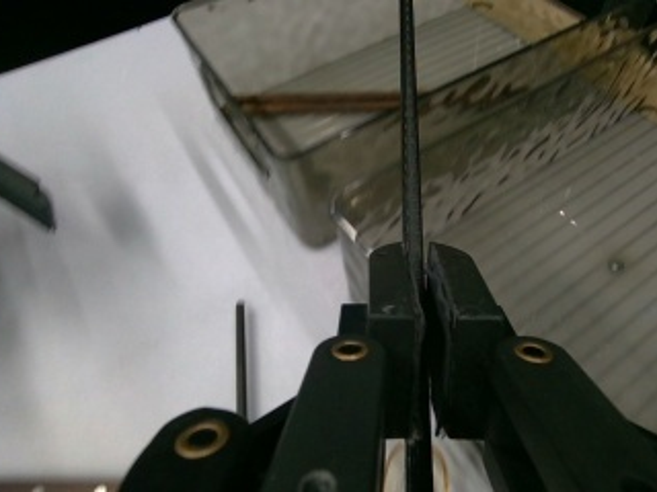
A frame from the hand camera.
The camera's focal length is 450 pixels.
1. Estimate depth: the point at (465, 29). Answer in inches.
14.2in, roughly.
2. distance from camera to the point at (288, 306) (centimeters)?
Somewhere near 24.3cm.
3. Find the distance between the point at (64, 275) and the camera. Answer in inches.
The camera is 10.8in from the point at (64, 275).
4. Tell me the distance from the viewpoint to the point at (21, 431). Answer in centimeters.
Maybe 22.5cm.
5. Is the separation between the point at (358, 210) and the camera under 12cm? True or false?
false
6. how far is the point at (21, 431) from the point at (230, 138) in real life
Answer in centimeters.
About 20.6cm.
